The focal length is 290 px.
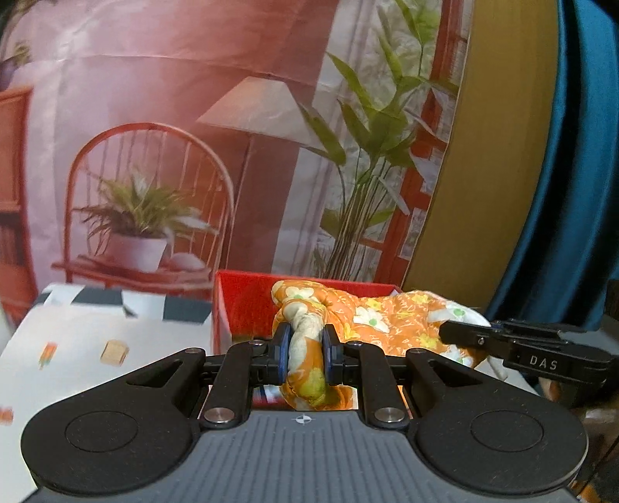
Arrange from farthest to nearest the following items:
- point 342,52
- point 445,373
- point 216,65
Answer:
1. point 342,52
2. point 216,65
3. point 445,373

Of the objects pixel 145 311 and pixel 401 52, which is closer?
pixel 145 311

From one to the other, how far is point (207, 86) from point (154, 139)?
15.4 cm

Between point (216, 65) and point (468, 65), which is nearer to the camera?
point (216, 65)

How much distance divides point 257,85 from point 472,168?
58.5cm

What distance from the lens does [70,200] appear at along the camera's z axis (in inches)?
19.39

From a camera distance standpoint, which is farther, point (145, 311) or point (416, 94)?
point (416, 94)

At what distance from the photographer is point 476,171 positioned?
665mm

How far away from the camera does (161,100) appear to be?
47.2 centimetres

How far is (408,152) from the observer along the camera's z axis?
0.66 m

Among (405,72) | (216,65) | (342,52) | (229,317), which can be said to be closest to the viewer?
(229,317)

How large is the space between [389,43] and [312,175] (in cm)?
38.8

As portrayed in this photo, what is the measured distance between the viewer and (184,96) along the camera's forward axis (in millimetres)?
482

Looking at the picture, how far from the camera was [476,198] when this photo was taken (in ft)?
2.25

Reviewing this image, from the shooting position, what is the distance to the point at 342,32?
1.620 ft

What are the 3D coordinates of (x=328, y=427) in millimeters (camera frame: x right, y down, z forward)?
(5, 37, 55)

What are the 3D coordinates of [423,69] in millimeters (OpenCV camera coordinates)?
(292, -473, 568)

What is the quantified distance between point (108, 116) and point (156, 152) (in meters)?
0.15

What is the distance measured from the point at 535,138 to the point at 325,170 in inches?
24.16

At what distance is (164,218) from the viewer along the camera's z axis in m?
0.58

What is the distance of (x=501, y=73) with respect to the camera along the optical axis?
0.55 meters

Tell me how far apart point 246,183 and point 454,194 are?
54.8 cm

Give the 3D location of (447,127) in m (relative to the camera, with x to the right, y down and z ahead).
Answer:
(0.375, -0.348, 0.650)
